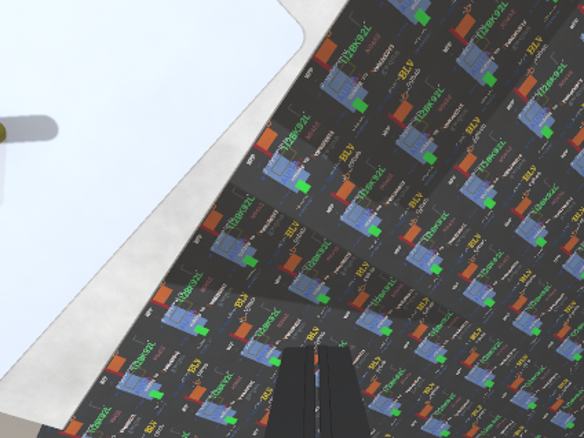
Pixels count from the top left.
The additional distance from the camera to point (259, 142), beyond point (127, 234), is 29.2 inches.
Seen from the camera, point (110, 194) lies at a depth of 15.2 inches.
From the lens, point (382, 183) is about 49.0 inches away.
Comparing how far point (555, 382) and point (200, 146) are from the camera, the farther is point (555, 382).
In this image, the depth of point (296, 131) is roughly 45.2 inches.
